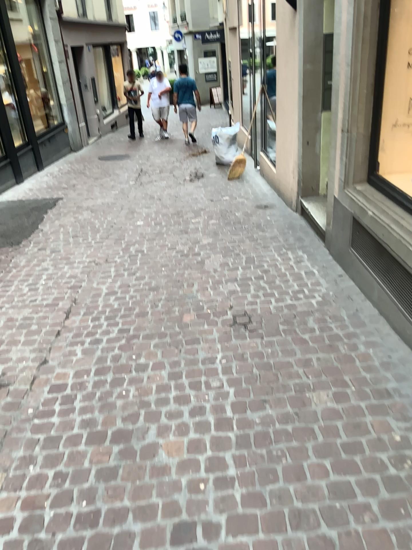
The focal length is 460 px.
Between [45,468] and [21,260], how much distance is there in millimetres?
2717

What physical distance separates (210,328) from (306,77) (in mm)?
2860

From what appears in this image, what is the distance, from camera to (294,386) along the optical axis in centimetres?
231

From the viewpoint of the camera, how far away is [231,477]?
1828 millimetres

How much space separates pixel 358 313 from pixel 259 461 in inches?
53.8

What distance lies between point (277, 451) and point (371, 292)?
1524 millimetres

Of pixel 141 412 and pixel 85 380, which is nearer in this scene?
pixel 141 412

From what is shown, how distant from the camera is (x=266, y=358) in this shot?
8.39 feet

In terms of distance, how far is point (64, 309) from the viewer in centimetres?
333

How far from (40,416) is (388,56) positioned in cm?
306

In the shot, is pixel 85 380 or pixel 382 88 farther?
pixel 382 88

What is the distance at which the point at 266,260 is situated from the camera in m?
3.83

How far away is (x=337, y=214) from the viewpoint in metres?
3.55

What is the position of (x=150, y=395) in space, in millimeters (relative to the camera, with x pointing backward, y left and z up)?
(-2357, 284, -652)

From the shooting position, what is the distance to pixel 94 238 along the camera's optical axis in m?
4.70

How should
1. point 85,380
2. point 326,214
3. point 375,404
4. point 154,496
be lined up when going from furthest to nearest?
point 326,214 > point 85,380 > point 375,404 > point 154,496

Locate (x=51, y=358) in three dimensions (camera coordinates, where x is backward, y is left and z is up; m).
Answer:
(-2.77, 0.93, -0.54)

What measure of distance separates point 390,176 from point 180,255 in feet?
6.02

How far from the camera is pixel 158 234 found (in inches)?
183

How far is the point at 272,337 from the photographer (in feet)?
9.04

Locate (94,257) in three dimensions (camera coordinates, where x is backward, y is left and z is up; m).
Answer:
(-4.20, 1.02, 0.10)

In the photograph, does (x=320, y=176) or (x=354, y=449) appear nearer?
(x=354, y=449)

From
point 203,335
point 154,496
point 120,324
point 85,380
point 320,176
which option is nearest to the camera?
point 154,496
